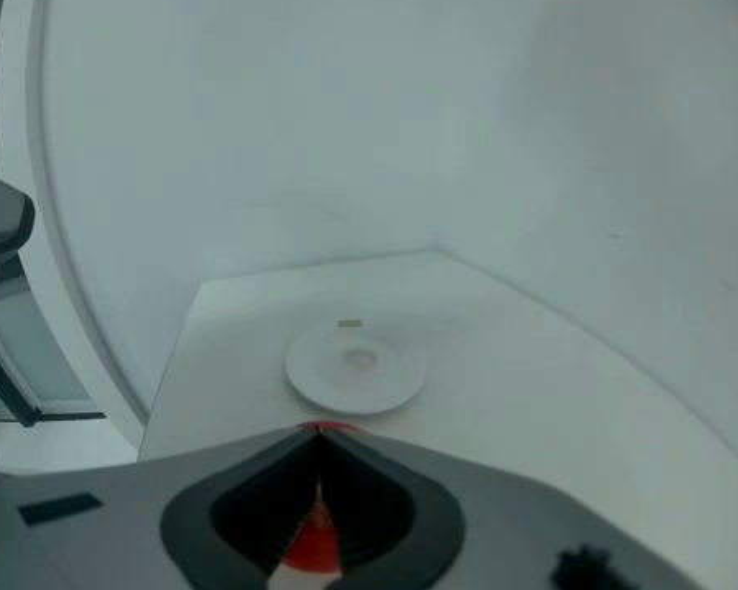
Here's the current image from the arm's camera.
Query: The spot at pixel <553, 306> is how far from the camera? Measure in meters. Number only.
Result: 0.434
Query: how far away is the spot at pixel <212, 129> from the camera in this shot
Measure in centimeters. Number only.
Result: 36.2
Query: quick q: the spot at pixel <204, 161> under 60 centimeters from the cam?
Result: yes
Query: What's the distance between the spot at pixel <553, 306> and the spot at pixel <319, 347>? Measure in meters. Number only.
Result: 0.436
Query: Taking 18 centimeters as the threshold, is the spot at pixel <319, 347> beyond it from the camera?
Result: yes
